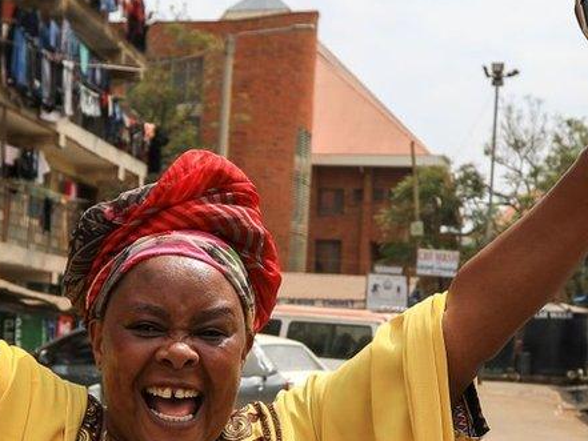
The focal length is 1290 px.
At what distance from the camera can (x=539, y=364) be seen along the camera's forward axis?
1716 inches

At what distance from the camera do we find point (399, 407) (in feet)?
6.36

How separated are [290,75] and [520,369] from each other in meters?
15.4

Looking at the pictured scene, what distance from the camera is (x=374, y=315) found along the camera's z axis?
1927 centimetres

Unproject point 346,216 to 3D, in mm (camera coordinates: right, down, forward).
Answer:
(2235, -178, 55943)

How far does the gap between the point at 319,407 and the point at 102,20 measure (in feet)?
91.4

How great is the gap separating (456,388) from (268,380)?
8950 millimetres

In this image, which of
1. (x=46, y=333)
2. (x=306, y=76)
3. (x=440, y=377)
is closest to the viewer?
(x=440, y=377)

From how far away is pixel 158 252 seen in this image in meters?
1.99

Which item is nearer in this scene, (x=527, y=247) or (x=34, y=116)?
(x=527, y=247)

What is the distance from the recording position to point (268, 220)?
51765mm

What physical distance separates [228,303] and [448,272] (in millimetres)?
30374

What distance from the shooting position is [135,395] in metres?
1.95

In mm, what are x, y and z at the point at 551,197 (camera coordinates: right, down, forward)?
(387, -35, 1965)

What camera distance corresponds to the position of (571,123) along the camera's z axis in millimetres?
47366

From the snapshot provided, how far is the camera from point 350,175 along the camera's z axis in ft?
185

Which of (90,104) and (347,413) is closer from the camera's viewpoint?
(347,413)

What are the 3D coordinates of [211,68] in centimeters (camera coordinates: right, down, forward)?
(-314, -578, 4888)

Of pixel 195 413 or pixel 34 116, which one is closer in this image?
pixel 195 413

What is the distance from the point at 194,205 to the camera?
207cm

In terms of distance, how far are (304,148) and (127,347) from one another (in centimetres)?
5094

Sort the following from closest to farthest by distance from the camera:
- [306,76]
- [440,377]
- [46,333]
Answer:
[440,377], [46,333], [306,76]

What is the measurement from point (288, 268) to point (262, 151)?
17.4 feet
